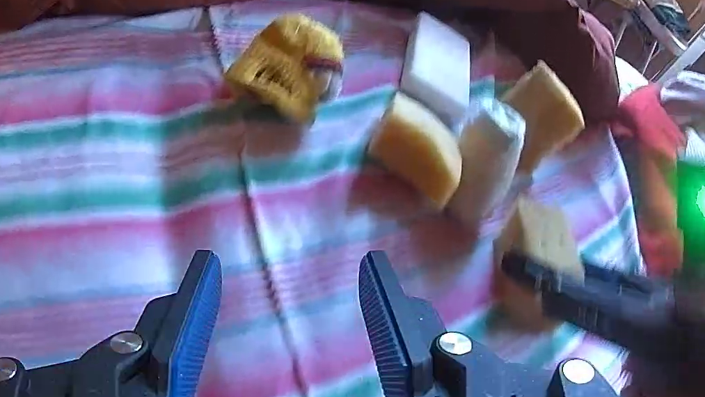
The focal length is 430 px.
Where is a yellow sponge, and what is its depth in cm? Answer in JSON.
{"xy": [412, 143], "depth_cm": 23.3}
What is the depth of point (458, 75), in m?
0.33
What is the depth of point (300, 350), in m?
0.19
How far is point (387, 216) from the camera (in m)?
0.26
